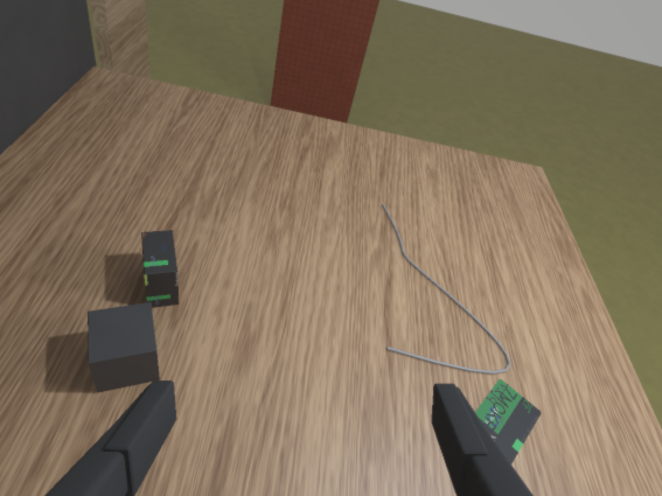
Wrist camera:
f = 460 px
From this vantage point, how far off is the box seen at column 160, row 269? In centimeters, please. 46.3 centimeters
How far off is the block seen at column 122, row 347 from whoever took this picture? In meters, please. 0.401 meters
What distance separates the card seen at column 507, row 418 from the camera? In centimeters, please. 49.4 centimeters
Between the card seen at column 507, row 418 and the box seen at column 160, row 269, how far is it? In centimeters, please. 39.6 centimeters
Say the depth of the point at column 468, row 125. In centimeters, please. 271.1 centimeters
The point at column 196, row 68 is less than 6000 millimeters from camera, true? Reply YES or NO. YES
